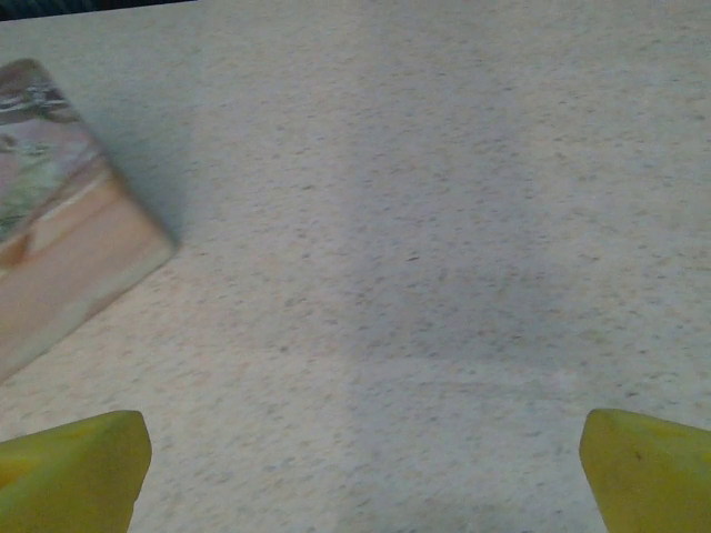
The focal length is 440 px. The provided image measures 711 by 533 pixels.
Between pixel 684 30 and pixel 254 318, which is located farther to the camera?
pixel 684 30

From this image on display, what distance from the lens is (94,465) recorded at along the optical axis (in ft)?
0.26

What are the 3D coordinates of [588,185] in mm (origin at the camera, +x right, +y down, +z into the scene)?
(158, -58, 296)

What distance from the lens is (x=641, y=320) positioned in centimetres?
24.7

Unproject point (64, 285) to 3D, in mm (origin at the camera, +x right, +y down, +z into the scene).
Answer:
(-184, 9, 271)

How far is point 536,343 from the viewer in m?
0.25

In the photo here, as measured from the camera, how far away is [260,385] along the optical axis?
10.33 inches

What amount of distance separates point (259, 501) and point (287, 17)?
0.45m

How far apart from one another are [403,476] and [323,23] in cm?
42.1

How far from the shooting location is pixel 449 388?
245mm

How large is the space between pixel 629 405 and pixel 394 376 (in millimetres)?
124

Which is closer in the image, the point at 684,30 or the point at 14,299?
the point at 14,299

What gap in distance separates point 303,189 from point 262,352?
130 mm

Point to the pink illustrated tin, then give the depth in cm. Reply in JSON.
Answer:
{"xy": [56, 244], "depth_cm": 25.1}

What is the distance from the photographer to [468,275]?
277 millimetres

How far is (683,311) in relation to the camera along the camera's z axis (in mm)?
246

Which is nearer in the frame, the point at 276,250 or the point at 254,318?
the point at 254,318

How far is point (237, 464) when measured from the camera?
0.24 meters
